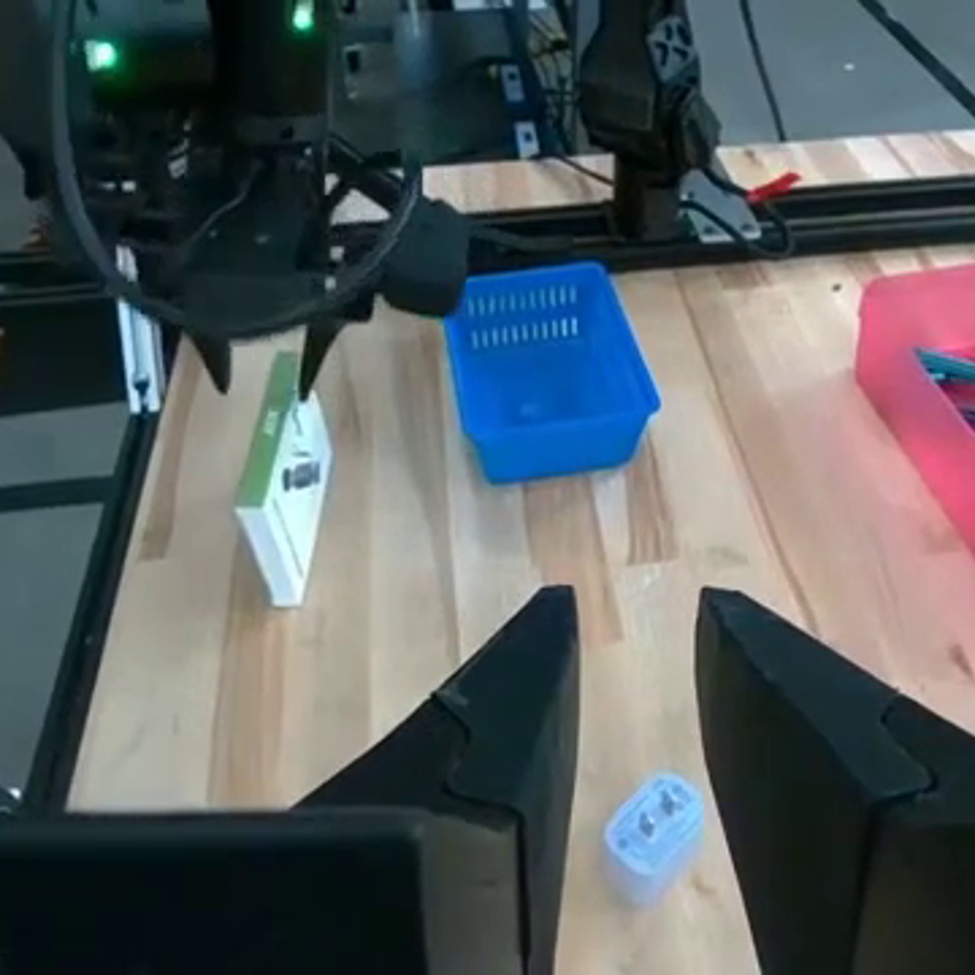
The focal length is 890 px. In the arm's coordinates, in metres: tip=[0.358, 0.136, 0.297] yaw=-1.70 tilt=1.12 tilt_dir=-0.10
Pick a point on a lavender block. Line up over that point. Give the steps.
Lavender block: at (651, 830)
Spot straight below the gripper: below the image
Gap right in the image ≈ 0.006 m
Gap up in the image ≈ 0.083 m
Image right, in the arm's axes = (cos(yaw), sin(yaw)) = (cos(-1.70), sin(-1.70)) = (-0.129, -0.992)
Image up, in the arm's axes = (-sin(yaw), cos(yaw)) = (0.992, -0.129)
Move = gap right × image right + gap up × image up = 0.006 × (-0.129, -0.992) + 0.083 × (0.992, -0.129) = (0.082, -0.017) m
Goal = tip + move = (0.358, 0.136) + (0.082, -0.017) = (0.440, 0.119) m
Length of the move = √(0.082² + (-0.017)²) = 0.084 m
Lined up before moving (within 0.02 m)? 0.084 ≥ 0.02, so no
